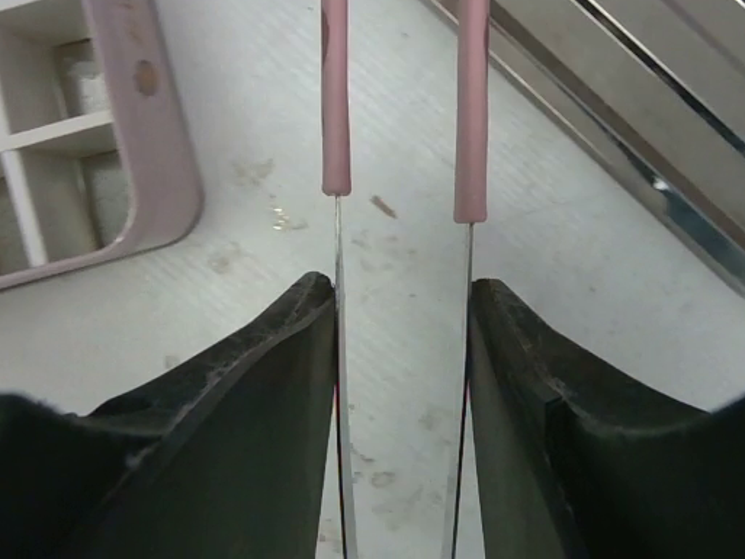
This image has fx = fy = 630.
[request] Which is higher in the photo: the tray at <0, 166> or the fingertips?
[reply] In the photo, the tray at <0, 166> appears higher than the fingertips.
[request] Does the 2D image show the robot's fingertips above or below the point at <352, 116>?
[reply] In the 2D image, the robot's fingertips are below the point at <352, 116>.
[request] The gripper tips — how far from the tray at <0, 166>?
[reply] 17.3 cm in a straight line.
